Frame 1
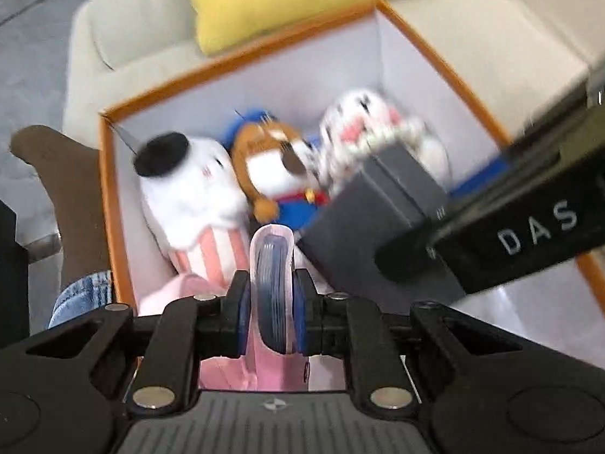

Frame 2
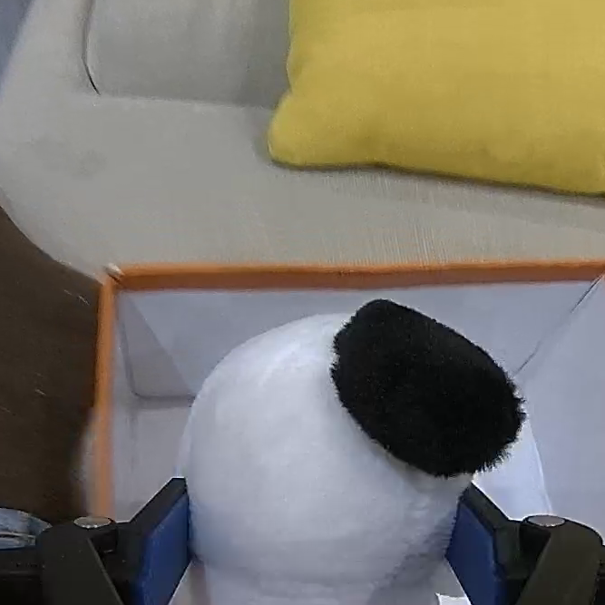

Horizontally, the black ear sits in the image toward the right.
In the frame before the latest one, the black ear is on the left.
